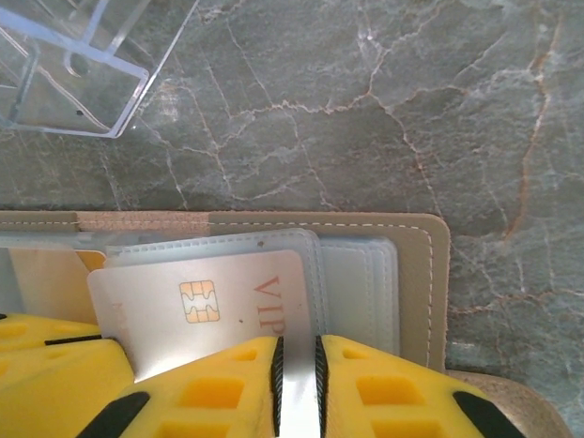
**Question:** Tell me how far into the scene the worktop near <371, 85> sits, measured from the camera. Use a full sentence.
**Answer:** The camera is separated from the worktop near <371, 85> by 3.1 in.

**Question:** Tell me how far into the scene the spot at pixel <266, 312> sits, measured from the camera. Use a full sentence.
**Answer:** Seen from the camera, the spot at pixel <266, 312> lies at a depth of 3.5 in.

**Question:** How far away does the card holder near <422, 273> sit from the point where this was shot? Use a full sentence.
**Answer:** The camera sees the card holder near <422, 273> at a depth of 3.3 in.

**Question:** Is the credit card near <230, 301> less than 7 in from the camera?
**Answer:** Yep.

**Question:** Which of the spot at pixel <495, 104> and the spot at pixel <79, 234> is the camera farther from? Use a full sentence.
**Answer:** Of the spot at pixel <495, 104> and the spot at pixel <79, 234>, the one farther from the camera is the spot at pixel <79, 234>.

**Question:** What is the depth value of the spot at pixel <65, 109>? Use a full sentence.
**Answer:** In this image, the depth of the spot at pixel <65, 109> is roughly 4.0 in.

